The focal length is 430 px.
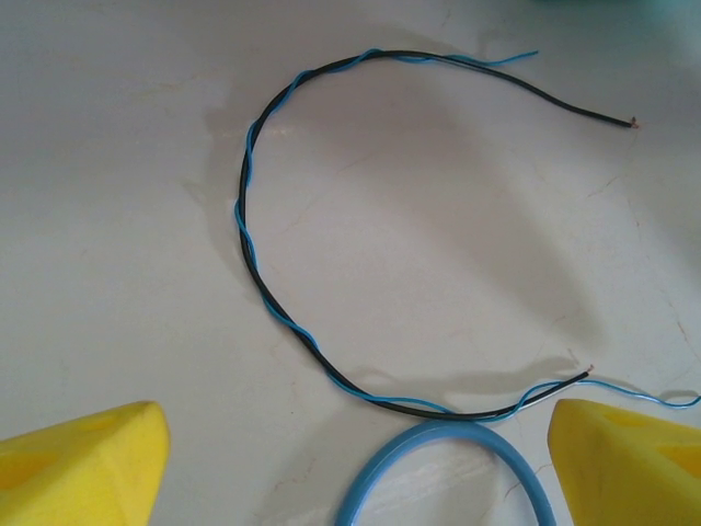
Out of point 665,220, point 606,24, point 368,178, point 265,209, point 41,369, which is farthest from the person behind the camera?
point 606,24

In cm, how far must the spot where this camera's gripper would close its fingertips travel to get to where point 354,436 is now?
12.0

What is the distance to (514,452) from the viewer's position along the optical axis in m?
0.221

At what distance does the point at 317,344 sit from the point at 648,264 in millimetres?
234

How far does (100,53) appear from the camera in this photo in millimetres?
201

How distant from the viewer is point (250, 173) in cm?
21.2

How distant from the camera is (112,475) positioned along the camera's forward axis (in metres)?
0.075

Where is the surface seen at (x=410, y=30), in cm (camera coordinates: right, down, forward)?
(3.6, -14.2, 26.1)

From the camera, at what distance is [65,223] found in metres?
0.183

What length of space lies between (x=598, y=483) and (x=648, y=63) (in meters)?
0.367

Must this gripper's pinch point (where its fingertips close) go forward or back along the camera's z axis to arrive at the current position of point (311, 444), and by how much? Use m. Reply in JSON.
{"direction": "forward", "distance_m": 0.103}

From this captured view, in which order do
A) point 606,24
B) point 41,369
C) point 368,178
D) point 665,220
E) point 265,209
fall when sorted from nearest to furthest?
point 41,369
point 265,209
point 368,178
point 665,220
point 606,24

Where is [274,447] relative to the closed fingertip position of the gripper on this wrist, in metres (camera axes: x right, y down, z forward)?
(-0.036, 0.048, 0.098)

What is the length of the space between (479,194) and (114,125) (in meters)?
0.194

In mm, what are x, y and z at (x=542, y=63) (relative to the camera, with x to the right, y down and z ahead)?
(131, -136, 292)

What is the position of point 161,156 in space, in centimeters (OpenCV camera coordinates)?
(-8.9, -5.0, 20.1)

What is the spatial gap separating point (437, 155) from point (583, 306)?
129 millimetres

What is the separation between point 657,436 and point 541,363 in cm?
18.4

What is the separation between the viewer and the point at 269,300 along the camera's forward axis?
0.201 m

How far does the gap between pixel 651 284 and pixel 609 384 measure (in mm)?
78

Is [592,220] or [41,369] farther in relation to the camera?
[592,220]

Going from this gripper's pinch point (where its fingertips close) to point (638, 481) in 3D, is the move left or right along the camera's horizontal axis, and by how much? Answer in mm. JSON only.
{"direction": "right", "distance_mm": 43}

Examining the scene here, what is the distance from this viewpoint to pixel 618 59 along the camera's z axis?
1.043 ft

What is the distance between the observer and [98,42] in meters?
0.201

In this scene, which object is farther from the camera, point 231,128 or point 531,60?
point 531,60

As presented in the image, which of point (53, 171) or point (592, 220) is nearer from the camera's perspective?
point (53, 171)

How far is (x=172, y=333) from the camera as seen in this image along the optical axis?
0.188 m
